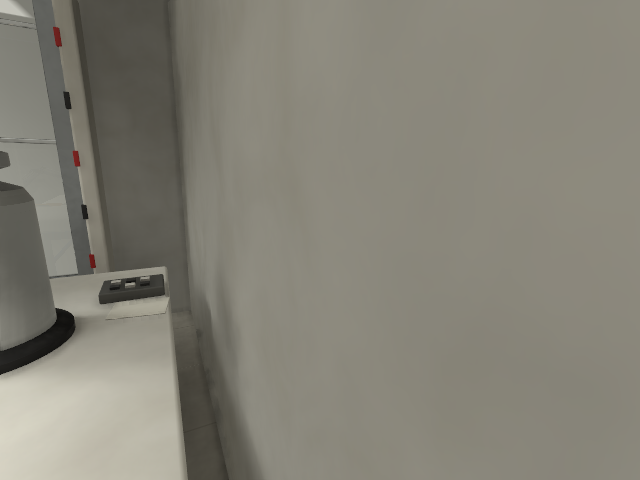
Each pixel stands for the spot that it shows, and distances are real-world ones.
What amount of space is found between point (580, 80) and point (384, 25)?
174 millimetres

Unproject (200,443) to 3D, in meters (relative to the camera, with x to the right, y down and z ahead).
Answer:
(-0.643, 1.094, 1.705)

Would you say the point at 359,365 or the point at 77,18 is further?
the point at 77,18

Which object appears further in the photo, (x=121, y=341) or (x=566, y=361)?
(x=121, y=341)

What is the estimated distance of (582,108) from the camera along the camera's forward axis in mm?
150

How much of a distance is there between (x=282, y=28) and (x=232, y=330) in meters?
0.90

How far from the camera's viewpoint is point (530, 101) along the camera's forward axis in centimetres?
17.1

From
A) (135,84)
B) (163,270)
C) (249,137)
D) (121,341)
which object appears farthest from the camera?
(135,84)

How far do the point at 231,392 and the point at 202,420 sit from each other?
86.2 cm

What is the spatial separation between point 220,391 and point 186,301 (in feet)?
5.87

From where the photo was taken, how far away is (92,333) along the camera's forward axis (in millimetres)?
1175

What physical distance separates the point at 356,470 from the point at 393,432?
0.12 m

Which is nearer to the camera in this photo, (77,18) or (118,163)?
(77,18)

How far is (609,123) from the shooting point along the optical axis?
14.2 centimetres

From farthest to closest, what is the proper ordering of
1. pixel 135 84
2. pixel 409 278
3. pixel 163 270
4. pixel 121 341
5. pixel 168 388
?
1. pixel 135 84
2. pixel 163 270
3. pixel 121 341
4. pixel 168 388
5. pixel 409 278

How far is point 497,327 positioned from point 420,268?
0.234ft

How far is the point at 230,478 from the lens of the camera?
146.8 centimetres

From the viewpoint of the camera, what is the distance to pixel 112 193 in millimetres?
2624

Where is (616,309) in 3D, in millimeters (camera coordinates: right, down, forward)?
(136, 32, 145)

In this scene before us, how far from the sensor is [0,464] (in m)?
0.68

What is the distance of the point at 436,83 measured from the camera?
0.23 meters

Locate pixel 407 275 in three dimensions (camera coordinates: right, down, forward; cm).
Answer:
(7.4, 3.0, 27.0)

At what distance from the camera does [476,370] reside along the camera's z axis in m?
0.22
